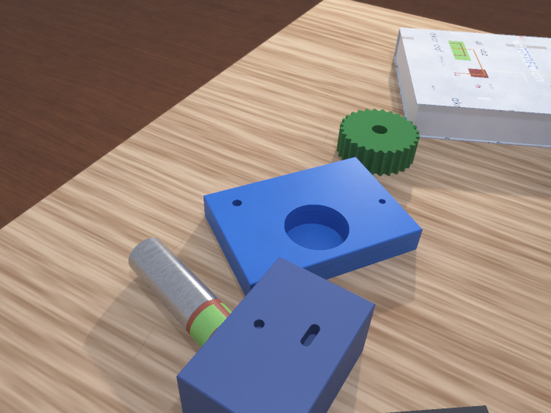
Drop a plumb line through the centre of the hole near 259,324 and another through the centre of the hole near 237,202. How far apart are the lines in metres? 0.097
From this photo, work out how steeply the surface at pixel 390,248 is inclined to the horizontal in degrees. 90
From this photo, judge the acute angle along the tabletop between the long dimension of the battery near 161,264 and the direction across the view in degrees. 48
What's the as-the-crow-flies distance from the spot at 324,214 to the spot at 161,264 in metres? 0.100
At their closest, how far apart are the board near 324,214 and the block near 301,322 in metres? 0.005
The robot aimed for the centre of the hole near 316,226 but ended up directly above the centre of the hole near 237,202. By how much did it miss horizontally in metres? 0.048
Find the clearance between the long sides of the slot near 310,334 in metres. 0.004
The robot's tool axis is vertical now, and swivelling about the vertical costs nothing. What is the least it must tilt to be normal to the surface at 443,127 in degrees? 90
